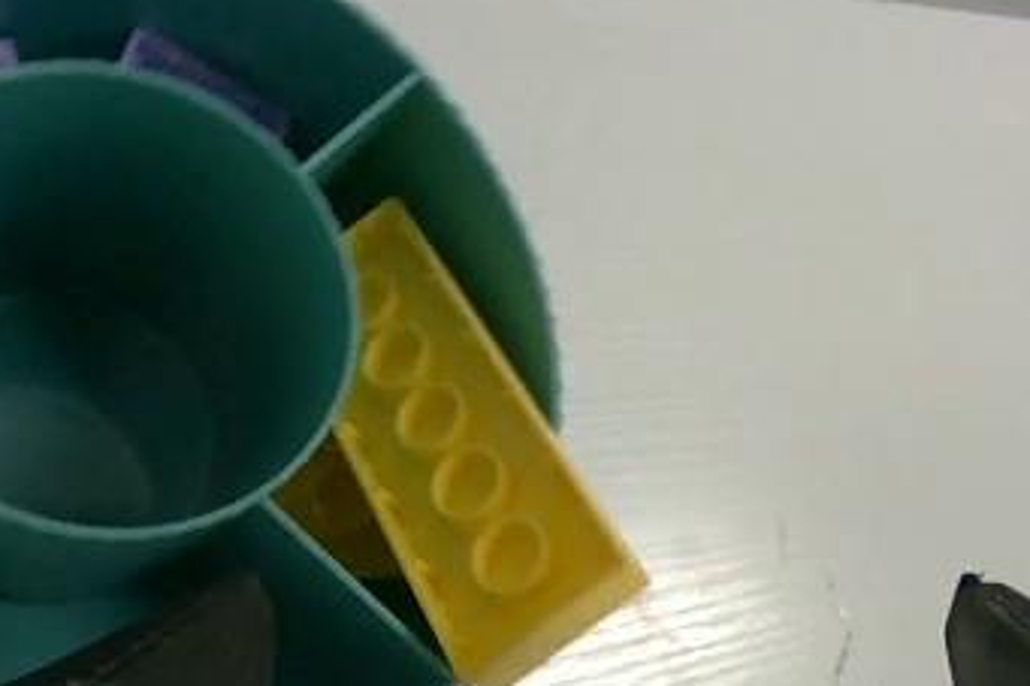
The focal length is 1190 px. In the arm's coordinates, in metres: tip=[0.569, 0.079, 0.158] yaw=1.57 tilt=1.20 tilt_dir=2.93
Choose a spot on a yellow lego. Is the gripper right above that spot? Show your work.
Yellow lego: at (508, 551)
Going straight down, the gripper lands at: (479, 649)
Offset right in the image ≈ 0.004 m
Offset up in the image ≈ 0.015 m
Image right, in the arm's axes = (cos(yaw), sin(yaw)) = (cos(1.57), sin(1.57)) = (0.001, 1.000)
Image up, in the arm's axes = (-sin(yaw), cos(yaw)) = (-1.000, 0.001)
Move = offset right · image right + offset up · image up = 0.004 · (0.001, 1.000) + 0.015 · (-1.000, 0.001) = (-0.015, 0.004) m
Target = tip + move = (0.569, 0.079) + (-0.015, 0.004) = (0.554, 0.083) m
Distance to move = √((-0.015)² + 0.004²) = 0.016 m
Lined up (within 0.02 m)? 0.016 < 0.02, so yes
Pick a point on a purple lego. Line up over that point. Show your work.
Purple lego: at (152, 40)
Going straight down, the gripper lands at: (479, 649)
Offset right in the image ≈ -0.056 m
Offset up in the image ≈ 0.109 m
Image right, in the arm's axes = (cos(yaw), sin(yaw)) = (cos(1.57), sin(1.57)) = (0.001, 1.000)
Image up, in the arm's axes = (-sin(yaw), cos(yaw)) = (-1.000, 0.001)
Move = offset right · image right + offset up · image up = -0.056 · (0.001, 1.000) + 0.109 · (-1.000, 0.001) = (-0.109, -0.056) m
Target = tip + move = (0.569, 0.079) + (-0.109, -0.056) = (0.460, 0.023) m
Distance to move = √((-0.109)² + (-0.056)²) = 0.123 m
Already lined up (within 0.02 m)? 0.123 ≥ 0.02, so no
